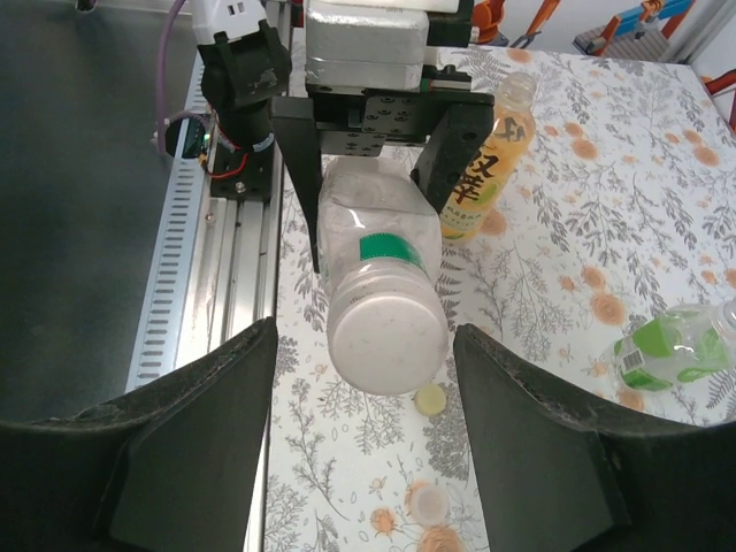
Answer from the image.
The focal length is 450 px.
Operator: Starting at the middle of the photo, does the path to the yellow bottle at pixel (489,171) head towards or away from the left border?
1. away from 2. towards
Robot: 1. away from
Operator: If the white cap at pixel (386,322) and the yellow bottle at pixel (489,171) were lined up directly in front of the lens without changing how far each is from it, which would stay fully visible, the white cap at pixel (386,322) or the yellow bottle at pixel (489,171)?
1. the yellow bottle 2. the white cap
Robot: 2. the white cap
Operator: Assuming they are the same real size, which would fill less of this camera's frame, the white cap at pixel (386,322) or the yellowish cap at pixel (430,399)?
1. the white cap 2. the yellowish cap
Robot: 2. the yellowish cap
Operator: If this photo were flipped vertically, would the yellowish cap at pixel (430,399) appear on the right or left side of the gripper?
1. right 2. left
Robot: 1. right
